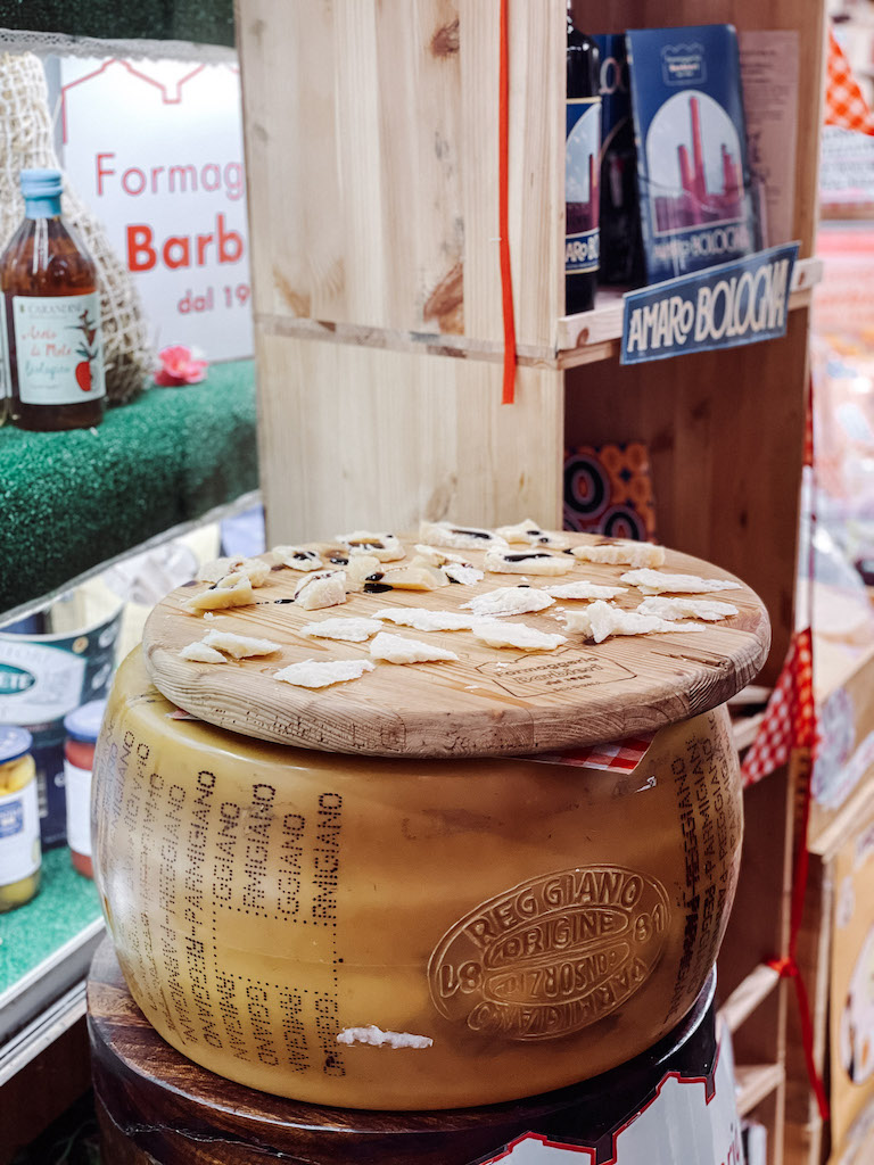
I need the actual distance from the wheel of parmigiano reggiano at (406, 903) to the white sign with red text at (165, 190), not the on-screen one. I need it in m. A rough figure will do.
I'd say 0.94 m.
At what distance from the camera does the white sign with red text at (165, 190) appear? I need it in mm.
I'd estimate 1899 mm.
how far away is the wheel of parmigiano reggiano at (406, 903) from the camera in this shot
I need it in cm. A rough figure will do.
The camera is 121 cm from the wheel of parmigiano reggiano at (406, 903).
